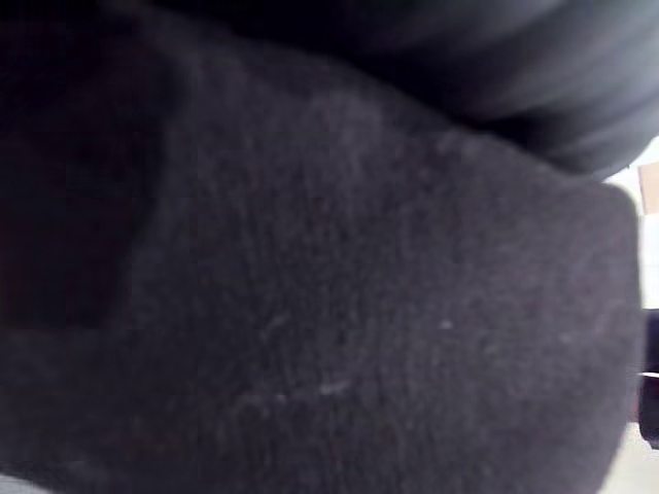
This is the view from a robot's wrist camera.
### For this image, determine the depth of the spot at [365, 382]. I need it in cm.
6.2 cm.

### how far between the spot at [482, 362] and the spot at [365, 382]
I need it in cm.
2.6 cm.

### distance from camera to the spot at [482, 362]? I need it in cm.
6.6 cm.

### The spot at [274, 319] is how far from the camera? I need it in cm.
5.7 cm.

